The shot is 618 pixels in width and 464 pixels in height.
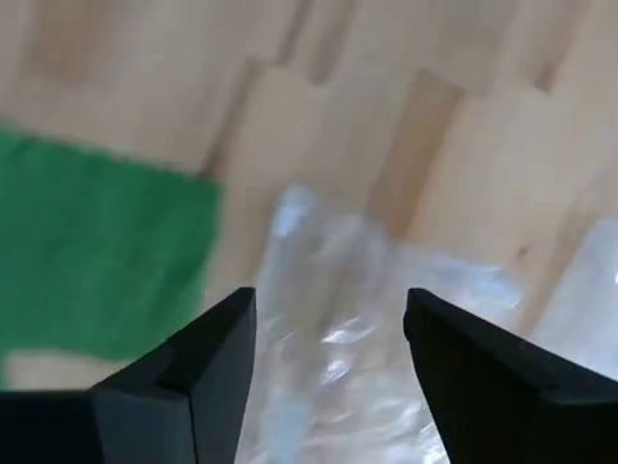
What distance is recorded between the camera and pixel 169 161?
19.6cm

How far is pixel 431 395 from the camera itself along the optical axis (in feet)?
0.301

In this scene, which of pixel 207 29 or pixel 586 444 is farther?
pixel 207 29

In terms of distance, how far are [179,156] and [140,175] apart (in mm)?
20

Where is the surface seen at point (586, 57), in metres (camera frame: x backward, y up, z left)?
(-0.252, 0.104, -0.165)

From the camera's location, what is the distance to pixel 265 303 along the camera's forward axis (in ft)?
0.719

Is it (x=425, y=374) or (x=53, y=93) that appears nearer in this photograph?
(x=425, y=374)

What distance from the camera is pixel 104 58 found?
0.183 metres

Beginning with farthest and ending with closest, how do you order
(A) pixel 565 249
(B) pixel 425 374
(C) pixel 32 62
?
(A) pixel 565 249
(C) pixel 32 62
(B) pixel 425 374

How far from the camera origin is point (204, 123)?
0.651 ft

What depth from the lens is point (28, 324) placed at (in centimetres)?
18.7

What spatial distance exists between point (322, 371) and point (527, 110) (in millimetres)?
192

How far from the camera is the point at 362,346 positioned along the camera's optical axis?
23.5cm

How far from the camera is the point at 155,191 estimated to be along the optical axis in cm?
19.6

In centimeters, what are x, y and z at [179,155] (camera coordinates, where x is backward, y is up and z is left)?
(-19.7, 3.7, 6.2)

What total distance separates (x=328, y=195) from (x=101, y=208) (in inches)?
4.41

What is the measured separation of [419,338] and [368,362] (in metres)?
0.149
